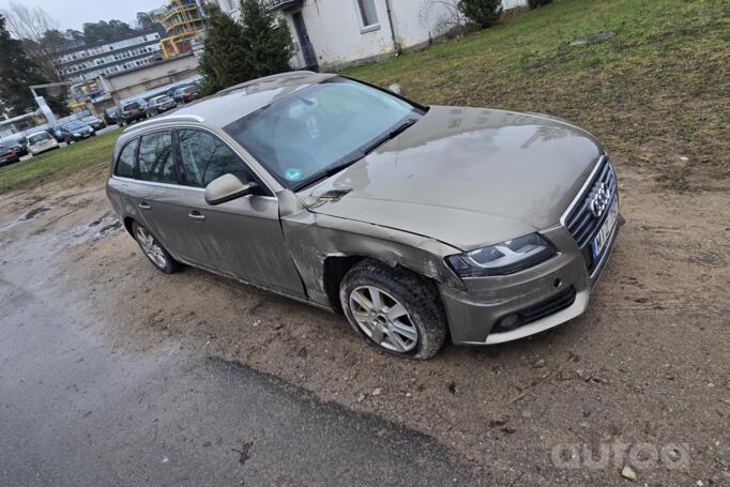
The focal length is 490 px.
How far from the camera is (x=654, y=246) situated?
3473 millimetres

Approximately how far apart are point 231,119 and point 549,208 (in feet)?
7.62

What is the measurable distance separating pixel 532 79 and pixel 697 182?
16.1ft

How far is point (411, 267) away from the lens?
2.58 metres

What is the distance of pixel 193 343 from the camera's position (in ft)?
13.2

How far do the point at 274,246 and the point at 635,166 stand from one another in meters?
3.52

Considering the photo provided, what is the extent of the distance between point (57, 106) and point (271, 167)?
199 ft

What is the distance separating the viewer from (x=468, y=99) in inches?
340

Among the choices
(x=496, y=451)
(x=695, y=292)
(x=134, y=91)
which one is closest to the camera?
(x=496, y=451)

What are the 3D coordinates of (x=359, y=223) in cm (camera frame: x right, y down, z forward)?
(-3, -11, 270)

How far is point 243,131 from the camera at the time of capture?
3461 mm

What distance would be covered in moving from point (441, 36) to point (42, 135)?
2405cm

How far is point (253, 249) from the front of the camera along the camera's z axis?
3557mm

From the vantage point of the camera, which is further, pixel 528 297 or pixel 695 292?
pixel 695 292

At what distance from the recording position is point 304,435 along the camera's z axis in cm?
279

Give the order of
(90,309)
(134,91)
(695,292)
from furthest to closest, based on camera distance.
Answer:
(134,91)
(90,309)
(695,292)

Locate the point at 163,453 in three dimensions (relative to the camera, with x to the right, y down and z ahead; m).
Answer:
(-1.22, 1.27, 2.97)

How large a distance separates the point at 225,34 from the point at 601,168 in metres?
18.1

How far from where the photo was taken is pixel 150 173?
4398 mm

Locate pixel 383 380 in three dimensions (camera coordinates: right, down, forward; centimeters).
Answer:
(12, 84, 301)

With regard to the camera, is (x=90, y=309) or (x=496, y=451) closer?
(x=496, y=451)

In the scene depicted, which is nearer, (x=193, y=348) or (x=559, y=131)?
(x=559, y=131)

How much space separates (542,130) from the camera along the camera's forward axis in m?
3.19
